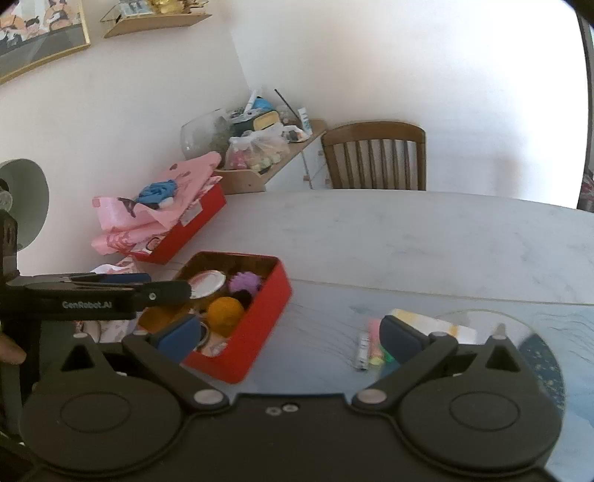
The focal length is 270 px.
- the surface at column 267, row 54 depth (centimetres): 103.0
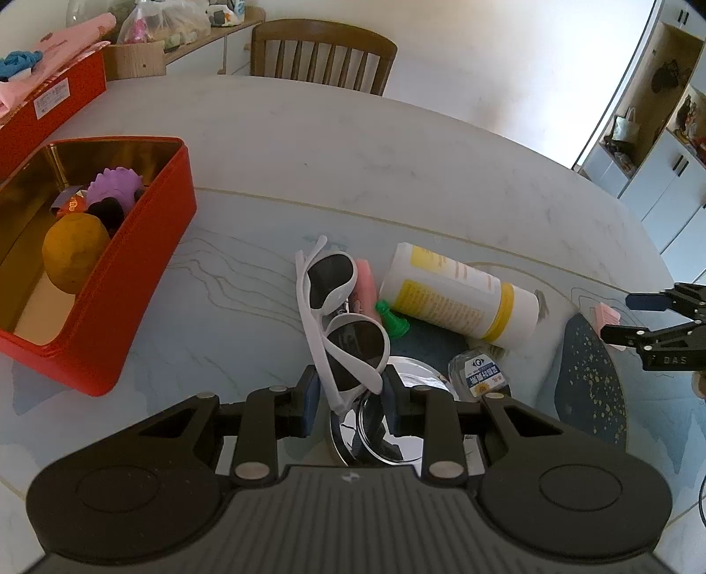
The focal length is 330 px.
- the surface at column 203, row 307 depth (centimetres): 20.3
